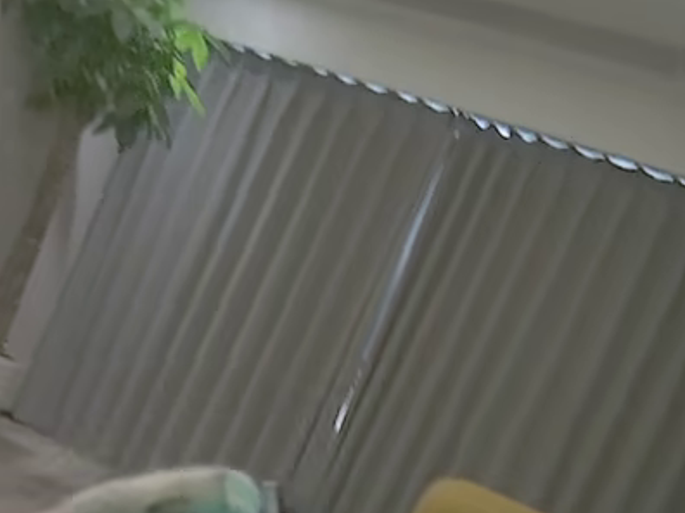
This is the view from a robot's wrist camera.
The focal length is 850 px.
Q: please estimate depth for pixel (310, 463)
A: 3.68 m
Q: Tell me the distance from the viewpoint to pixel (462, 242).
A: 3.82 m
Q: How far into the scene is pixel (120, 87), counting from the camera?
A: 3.46 m
